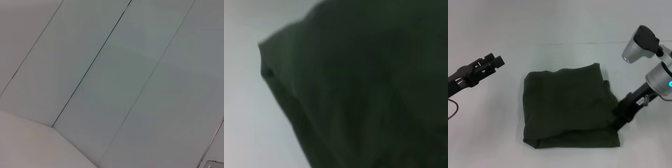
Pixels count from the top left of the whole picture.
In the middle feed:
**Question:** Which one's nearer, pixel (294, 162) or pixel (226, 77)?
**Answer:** pixel (294, 162)

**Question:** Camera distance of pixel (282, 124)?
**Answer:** about 289 millimeters

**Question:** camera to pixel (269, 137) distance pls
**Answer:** about 286 millimeters

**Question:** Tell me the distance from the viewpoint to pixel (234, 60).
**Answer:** about 344 millimeters

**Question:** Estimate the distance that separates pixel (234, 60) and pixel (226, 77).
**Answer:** about 25 millimeters

